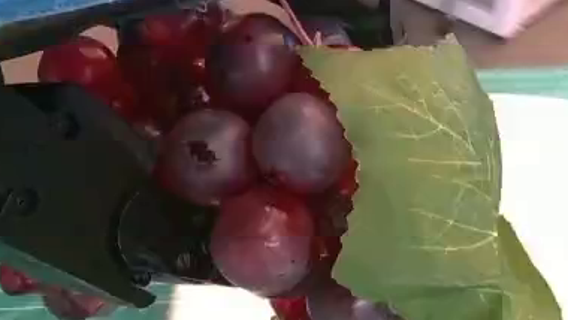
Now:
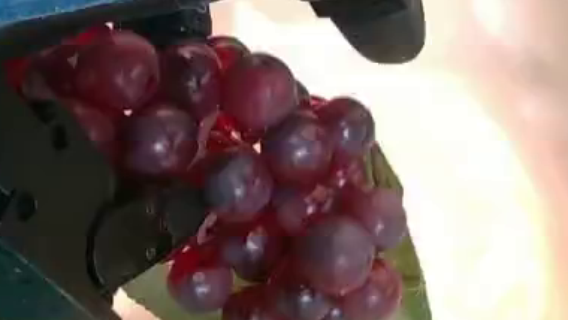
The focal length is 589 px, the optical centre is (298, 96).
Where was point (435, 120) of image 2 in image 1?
[563, 278]
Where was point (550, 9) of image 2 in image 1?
out of view
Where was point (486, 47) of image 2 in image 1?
out of view
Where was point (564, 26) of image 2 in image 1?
out of view
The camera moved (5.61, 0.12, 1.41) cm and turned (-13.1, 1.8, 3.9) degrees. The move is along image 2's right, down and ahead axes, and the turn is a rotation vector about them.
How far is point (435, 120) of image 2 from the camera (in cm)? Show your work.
In image 1: (563, 278)
Lens distortion: small
With the camera's turn undone = (563, 278) rotated by (13.1, -1.8, -3.9) degrees = (538, 120)
Shift in x = 538 - 435 = 103 px
Pixels from centre = 538 - 298 = 240 px
Depth = (focal length * move right - pixels from centre * move ahead) / shift = (589 * 5.61 - 240 * 1.41) / 103 = (3304.29 - 338.4) / 103 = 2965.89 / 103 = 28.8 cm
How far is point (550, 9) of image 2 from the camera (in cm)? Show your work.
In image 1: out of view, so can't triangulate
Estimated depth: about 25.1 cm
